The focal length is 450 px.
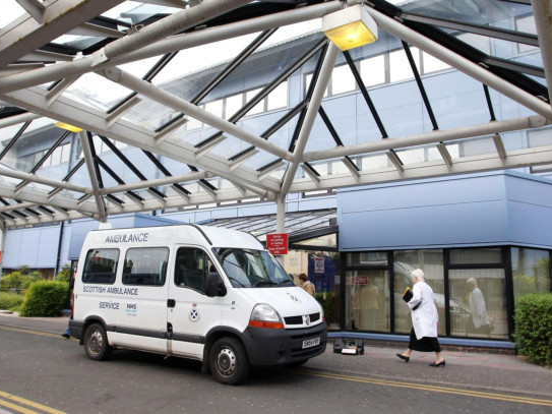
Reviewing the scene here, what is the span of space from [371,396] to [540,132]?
694cm

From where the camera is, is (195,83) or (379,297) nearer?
(195,83)

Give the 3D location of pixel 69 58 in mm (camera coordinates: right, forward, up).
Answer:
(-3156, 6716, 2270)

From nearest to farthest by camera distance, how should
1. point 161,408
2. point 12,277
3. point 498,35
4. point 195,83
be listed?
point 161,408 → point 498,35 → point 195,83 → point 12,277

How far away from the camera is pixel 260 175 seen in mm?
12505

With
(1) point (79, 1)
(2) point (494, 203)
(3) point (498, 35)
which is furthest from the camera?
(2) point (494, 203)

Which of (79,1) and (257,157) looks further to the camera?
(257,157)

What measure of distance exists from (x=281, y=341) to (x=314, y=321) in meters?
0.98

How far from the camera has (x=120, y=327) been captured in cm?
812

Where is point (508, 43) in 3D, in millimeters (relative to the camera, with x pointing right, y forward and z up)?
(3598, 7219, 2537)

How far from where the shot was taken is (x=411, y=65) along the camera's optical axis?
895 centimetres

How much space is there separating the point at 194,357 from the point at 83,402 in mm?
1889

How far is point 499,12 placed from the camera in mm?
6956

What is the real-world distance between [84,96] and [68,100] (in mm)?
384

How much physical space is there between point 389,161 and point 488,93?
3202 millimetres

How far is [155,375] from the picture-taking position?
732cm

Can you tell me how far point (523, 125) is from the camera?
28.8 ft

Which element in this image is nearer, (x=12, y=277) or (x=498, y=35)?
(x=498, y=35)

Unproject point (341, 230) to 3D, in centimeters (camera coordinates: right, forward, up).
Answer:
(185, 1303, -67)

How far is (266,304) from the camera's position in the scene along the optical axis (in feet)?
21.9

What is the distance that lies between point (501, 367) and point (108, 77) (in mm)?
8807

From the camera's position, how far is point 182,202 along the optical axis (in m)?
14.5

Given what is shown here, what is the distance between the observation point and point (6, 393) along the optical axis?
5919mm
